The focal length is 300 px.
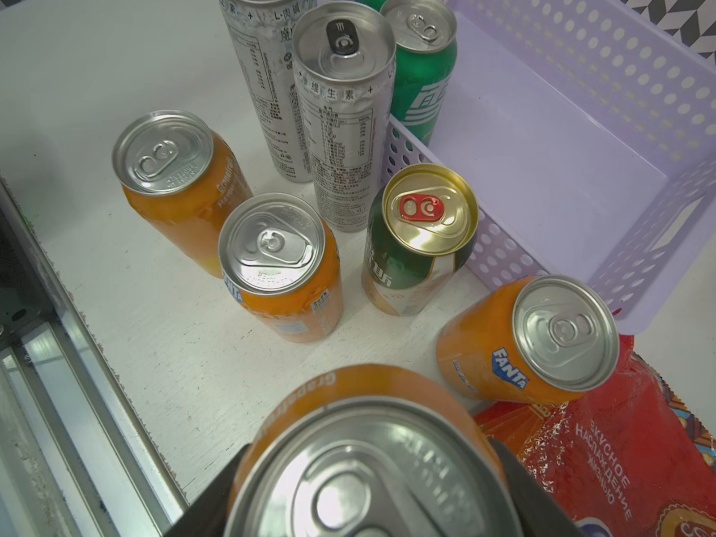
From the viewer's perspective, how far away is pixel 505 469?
0.066m

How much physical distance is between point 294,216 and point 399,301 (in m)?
0.095

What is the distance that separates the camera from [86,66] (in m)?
0.317

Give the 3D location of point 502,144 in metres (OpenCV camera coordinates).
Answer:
(0.151, -0.121, 0.327)

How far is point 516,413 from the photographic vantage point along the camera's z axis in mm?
200

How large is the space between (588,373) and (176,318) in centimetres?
27.9

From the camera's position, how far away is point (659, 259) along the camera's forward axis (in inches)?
8.88

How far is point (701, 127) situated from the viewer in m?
0.284

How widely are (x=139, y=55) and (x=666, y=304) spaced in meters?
0.586

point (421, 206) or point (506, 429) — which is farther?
point (506, 429)

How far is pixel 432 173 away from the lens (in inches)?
6.91

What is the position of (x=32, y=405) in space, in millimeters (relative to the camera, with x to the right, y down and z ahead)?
(-245, 96, 214)

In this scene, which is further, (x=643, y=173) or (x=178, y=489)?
(x=643, y=173)

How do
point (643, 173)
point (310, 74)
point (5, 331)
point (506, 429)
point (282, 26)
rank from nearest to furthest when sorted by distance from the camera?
1. point (310, 74)
2. point (282, 26)
3. point (506, 429)
4. point (5, 331)
5. point (643, 173)

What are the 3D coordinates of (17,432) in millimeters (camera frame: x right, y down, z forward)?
(-250, 111, 207)

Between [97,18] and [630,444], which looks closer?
[630,444]

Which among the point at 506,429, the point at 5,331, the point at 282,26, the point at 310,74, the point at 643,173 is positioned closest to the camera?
the point at 310,74

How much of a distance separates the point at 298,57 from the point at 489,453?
0.171 meters

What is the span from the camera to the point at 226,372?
233 millimetres

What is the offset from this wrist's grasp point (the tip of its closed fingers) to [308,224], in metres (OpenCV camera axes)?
(-0.027, -0.075, 0.065)

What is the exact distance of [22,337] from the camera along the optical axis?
0.747 feet

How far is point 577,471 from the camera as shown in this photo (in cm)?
18.8

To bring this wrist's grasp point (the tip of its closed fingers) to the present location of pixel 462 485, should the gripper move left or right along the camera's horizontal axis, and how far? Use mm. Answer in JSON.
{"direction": "right", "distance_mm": 19}

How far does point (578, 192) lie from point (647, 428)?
20.4 cm

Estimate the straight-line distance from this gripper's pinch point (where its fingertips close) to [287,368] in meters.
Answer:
0.159

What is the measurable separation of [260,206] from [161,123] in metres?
0.075

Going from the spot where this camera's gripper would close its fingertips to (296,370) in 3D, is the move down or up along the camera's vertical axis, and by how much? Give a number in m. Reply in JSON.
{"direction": "down", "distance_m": 0.023}
